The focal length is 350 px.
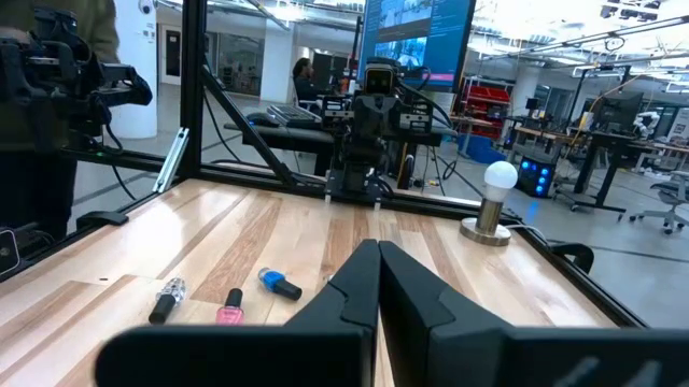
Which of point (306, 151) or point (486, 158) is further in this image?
point (486, 158)

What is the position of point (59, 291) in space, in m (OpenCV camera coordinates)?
(-0.295, 0.099, 0.357)

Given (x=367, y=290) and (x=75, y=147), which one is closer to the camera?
(x=367, y=290)

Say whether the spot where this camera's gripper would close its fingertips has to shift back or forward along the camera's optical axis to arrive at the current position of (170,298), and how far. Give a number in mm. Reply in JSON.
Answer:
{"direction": "forward", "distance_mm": 246}

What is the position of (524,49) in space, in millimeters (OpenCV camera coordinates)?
(2675, -2184, 5170)

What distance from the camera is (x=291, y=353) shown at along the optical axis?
0.036 m

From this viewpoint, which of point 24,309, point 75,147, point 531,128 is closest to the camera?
point 24,309

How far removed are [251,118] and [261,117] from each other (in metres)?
0.032

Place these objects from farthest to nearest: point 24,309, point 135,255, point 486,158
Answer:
point 486,158, point 135,255, point 24,309

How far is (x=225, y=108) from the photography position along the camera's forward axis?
717mm

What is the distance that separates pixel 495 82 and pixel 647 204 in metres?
2.752

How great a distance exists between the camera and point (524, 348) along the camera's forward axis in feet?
0.116

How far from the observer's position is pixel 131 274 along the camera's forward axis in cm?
40.4

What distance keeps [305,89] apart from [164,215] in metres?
4.475

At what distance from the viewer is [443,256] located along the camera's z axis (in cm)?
58.4

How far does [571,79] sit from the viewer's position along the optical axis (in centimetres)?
520.6

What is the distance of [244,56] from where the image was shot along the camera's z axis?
5024 millimetres

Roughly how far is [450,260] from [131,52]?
4.387m

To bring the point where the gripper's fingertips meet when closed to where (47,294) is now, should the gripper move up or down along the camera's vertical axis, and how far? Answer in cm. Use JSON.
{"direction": "down", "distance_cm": 8.1}

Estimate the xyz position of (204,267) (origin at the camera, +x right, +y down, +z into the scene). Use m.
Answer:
(-0.180, 0.090, 0.443)

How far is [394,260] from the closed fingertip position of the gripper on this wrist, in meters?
0.020

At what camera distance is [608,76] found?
5.070m

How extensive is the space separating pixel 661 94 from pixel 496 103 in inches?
84.70

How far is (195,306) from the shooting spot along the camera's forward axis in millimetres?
369

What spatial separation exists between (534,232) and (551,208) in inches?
170.35

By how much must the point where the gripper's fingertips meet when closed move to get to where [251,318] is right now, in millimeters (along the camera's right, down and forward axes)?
(-109, 110, 257)

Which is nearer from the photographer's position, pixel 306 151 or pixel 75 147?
pixel 75 147
